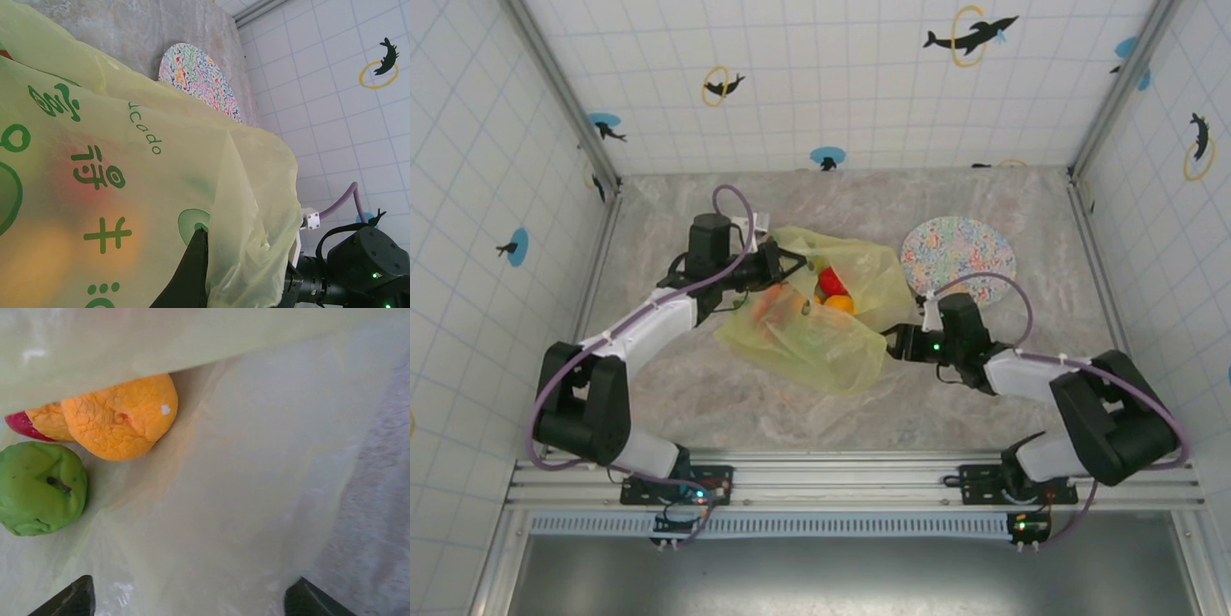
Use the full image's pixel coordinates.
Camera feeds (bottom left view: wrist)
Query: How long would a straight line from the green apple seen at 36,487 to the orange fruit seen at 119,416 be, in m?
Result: roughly 0.082 meters
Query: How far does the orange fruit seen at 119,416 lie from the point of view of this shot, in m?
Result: roughly 0.159 meters
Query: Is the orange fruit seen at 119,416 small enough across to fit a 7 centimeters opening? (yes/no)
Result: yes
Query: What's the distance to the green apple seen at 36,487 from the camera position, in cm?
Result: roughly 19.3 centimeters
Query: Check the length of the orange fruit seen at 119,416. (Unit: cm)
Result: roughly 6.1 centimeters
